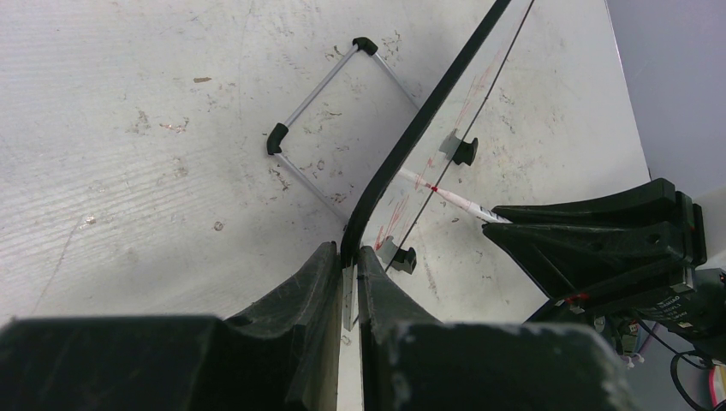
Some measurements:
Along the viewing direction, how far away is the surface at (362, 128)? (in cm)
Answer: Somewhere near 34.6 centimeters.
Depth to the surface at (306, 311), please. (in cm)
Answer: 8.1 centimeters from the camera.
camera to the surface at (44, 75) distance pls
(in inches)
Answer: Close to 8.8 inches.
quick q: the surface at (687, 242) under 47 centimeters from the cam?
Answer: Yes
